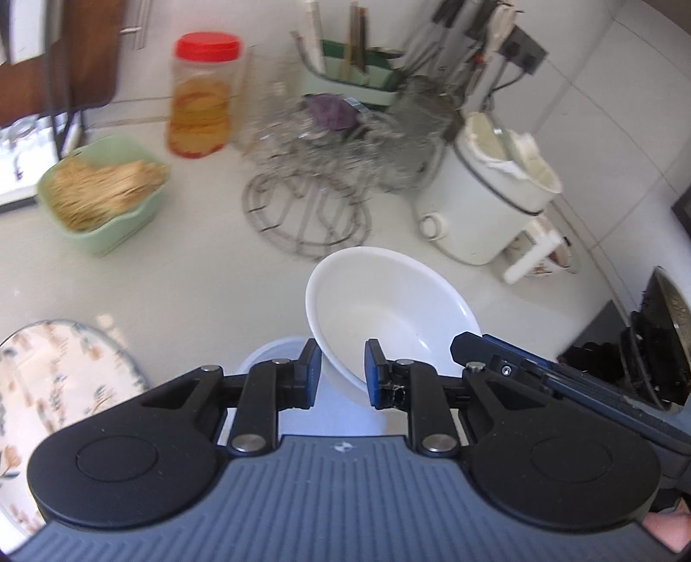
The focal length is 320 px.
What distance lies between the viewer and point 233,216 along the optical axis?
370mm

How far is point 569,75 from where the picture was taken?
67.1 centimetres

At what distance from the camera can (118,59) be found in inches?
10.30

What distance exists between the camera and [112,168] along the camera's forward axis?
241mm

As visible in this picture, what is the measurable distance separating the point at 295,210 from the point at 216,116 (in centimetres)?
17.8

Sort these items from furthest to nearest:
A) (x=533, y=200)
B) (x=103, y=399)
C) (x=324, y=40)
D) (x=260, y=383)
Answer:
(x=324, y=40) → (x=533, y=200) → (x=103, y=399) → (x=260, y=383)

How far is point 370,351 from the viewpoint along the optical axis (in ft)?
0.451

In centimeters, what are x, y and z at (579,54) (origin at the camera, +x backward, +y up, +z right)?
(-59.7, 64.1, 69.1)

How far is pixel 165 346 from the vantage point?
9.99 inches

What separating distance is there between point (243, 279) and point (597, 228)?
963mm

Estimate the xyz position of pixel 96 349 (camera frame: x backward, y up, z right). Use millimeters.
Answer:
(-187, -58, -189)

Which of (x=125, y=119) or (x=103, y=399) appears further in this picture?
(x=125, y=119)

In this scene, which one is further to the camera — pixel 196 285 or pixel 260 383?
pixel 196 285

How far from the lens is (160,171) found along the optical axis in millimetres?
267

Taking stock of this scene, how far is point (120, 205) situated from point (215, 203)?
146 millimetres

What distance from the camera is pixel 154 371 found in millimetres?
237

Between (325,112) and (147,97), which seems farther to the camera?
(147,97)

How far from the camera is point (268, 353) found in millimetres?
282

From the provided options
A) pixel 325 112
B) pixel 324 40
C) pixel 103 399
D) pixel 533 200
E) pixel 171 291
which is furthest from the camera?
pixel 324 40

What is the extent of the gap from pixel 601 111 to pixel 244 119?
96.2cm

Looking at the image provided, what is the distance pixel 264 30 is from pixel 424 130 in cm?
28.5

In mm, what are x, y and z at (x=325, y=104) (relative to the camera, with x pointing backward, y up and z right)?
(-340, 193, -23)

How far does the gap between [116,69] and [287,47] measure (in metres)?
0.247
